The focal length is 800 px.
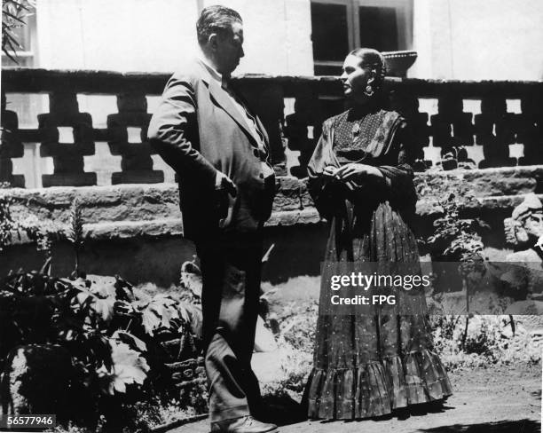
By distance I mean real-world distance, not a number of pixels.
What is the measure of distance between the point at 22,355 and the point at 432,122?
2949mm

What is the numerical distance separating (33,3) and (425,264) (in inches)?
105

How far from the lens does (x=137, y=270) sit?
14.5ft

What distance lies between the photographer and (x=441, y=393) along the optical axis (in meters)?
3.71

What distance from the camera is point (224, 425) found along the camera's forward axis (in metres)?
3.36

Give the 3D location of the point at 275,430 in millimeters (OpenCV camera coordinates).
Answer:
(17, 921, 3447)

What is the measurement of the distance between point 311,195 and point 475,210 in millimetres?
1582

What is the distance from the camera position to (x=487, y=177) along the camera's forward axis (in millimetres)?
5227

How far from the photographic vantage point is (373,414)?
3.63 metres

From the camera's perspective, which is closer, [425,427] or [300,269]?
[425,427]

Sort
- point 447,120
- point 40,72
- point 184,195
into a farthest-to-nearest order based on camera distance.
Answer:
1. point 447,120
2. point 40,72
3. point 184,195

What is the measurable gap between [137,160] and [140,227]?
1.33ft

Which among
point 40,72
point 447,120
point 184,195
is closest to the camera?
point 184,195

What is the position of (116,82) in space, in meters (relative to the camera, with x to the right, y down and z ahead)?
(-0.87, -0.76, 4.51)

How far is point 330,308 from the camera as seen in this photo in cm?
388

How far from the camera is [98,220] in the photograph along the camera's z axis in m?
4.38

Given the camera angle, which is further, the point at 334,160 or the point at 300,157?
the point at 300,157

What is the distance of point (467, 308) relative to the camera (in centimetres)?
480

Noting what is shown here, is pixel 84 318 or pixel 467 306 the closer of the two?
pixel 84 318

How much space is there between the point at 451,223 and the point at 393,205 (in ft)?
3.91

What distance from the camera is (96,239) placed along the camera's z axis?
4.32 meters

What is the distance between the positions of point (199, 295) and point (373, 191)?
45.5 inches

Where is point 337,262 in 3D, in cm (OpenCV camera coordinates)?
(32, 22, 391)
